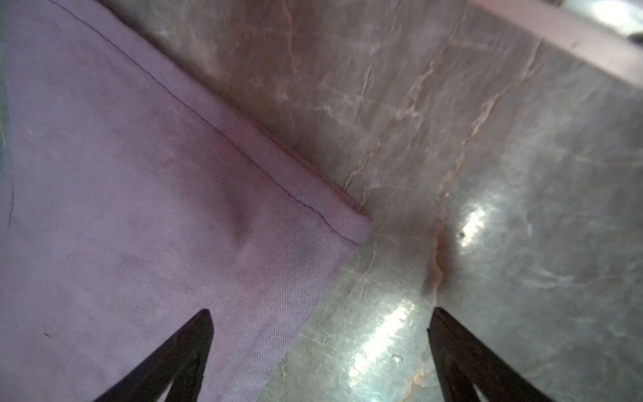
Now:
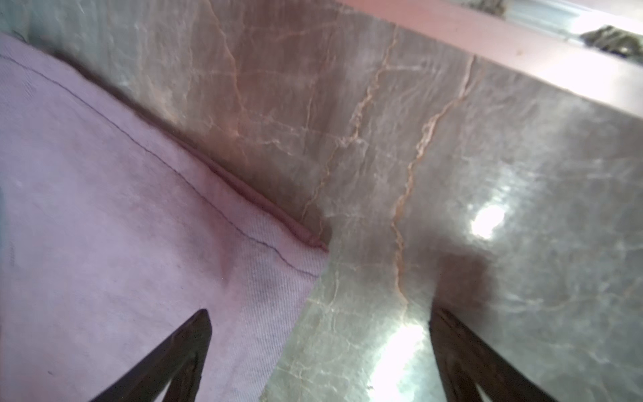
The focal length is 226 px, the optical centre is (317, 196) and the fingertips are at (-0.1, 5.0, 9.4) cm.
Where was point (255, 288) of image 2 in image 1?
[295, 251]
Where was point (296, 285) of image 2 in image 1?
[333, 253]
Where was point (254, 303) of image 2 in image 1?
[293, 266]
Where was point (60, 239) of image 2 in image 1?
[73, 193]
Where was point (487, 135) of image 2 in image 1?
[543, 118]
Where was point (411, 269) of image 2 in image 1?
[450, 243]
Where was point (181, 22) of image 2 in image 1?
out of view
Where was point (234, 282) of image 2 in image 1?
[274, 244]
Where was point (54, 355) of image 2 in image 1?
[53, 316]
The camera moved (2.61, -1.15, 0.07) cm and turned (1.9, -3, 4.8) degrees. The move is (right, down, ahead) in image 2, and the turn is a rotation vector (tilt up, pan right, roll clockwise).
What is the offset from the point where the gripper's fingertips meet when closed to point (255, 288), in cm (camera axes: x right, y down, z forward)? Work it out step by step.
Same point in image 1: (295, 251)
Lens distortion: small
Corrected for the turn = (295, 251) rotated by (-1.9, 3, -4.8) degrees = (312, 260)
Disparity in x = 312 − 255 = 57 px
Pixels from centre = 312 − 317 = -5 px
Depth = (focal length × move right − pixels from centre × move ahead) ÷ disparity = (226 × 2.61 − (-5) × 0.07) ÷ 57 = (589.86 − (-0.35)) ÷ 57 = 590.21 ÷ 57 = 10.4 cm
Right of the camera ≈ -2.9 cm
Down from the camera ≈ 4.0 cm
Offset = (right, down, depth) − fingertips = (-2.9, 4.0, 10.4) − (-0.1, 5.0, 9.4) = (-2.8, -1.0, 1.0) cm
Between the fingers? maybe
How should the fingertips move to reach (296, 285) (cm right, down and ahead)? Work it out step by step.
Same point in image 1: (333, 253)
Lens distortion: small
Corrected for the turn = (333, 253) rotated by (-1.9, 3, -4.8) degrees = (350, 259)
Disparity in x = 350 − 296 = 54 px
Pixels from centre = 350 − 317 = 33 px
Depth = (focal length × move right − pixels from centre × move ahead) ÷ disparity = (226 × 2.61 − 33 × 0.07) ÷ 54 = (589.86 − 2.31) ÷ 54 = 587.55 ÷ 54 = 10.9 cm
Right of the camera ≈ -1.0 cm
Down from the camera ≈ 4.1 cm
Offset = (right, down, depth) − fingertips = (-1.0, 4.1, 10.9) − (-0.1, 5.0, 9.4) = (-0.9, -0.9, 1.5) cm
Between the fingers? no
